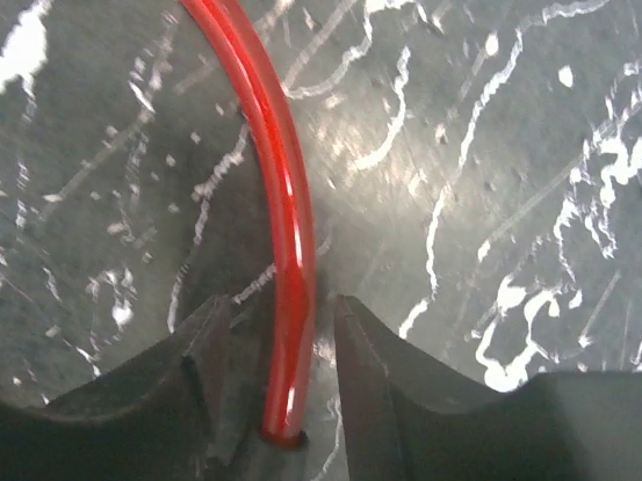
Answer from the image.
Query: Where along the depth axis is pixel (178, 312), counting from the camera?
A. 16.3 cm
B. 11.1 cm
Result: A
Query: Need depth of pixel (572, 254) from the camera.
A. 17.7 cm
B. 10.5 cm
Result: A
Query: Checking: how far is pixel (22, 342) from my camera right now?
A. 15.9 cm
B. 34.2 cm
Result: A
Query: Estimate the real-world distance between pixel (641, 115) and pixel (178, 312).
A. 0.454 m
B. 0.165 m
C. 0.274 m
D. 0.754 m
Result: B
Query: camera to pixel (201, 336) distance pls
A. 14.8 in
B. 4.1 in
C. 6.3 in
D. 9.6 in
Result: B
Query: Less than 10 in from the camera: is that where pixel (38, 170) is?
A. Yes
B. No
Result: A
